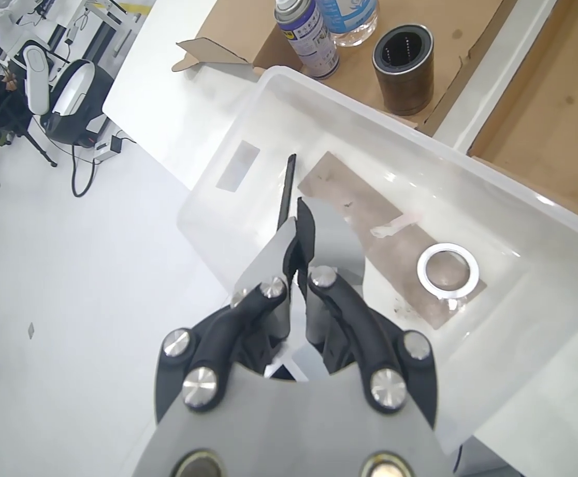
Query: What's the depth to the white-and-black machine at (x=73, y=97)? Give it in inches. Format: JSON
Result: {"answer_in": 72.8}
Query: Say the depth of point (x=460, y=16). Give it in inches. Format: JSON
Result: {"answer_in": 9.0}
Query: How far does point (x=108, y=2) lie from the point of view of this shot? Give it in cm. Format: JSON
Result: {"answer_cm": 202.1}
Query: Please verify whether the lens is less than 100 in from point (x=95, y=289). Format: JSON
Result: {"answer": true}
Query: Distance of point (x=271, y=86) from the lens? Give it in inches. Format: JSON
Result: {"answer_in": 9.0}
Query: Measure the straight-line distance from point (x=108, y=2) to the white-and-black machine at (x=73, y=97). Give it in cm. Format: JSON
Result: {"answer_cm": 107.4}
